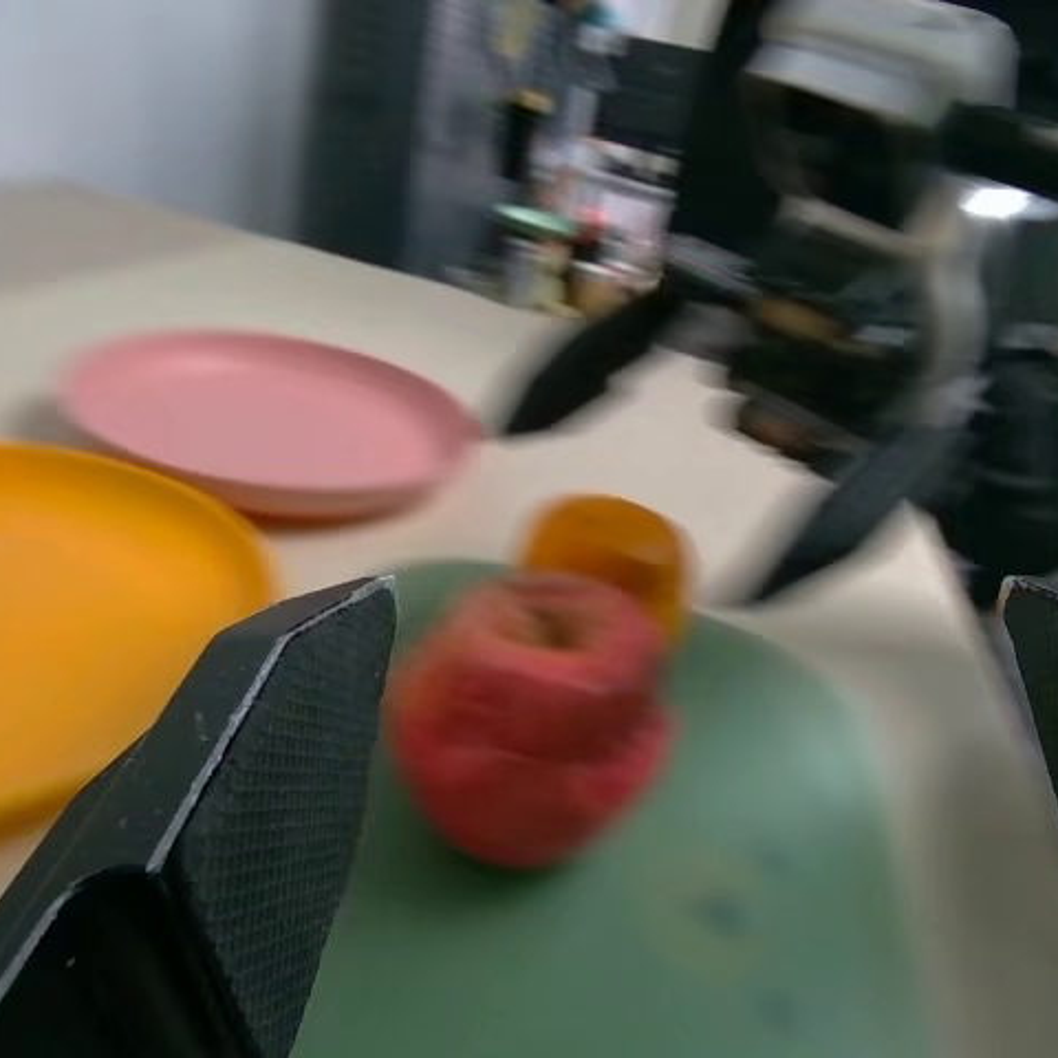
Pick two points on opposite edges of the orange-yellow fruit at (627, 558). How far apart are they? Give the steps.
Actual span ≈ 6.2 cm
Endpoints: (538, 515), (691, 590)
Span in pixels = √((691 - 538)² + (590 - 515)²) = 170 px
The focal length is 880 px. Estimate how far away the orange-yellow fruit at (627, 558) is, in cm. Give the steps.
Depth = focal length × actual span / span in pixels = 880 × 6.2 / 170 = 32.1 cm
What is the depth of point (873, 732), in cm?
34.0
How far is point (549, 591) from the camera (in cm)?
23.9
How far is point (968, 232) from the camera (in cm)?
21.4
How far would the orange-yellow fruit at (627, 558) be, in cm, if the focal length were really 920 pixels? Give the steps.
Depth = focal length × actual span / span in pixels = 920 × 6.2 / 170 = 33.6 cm
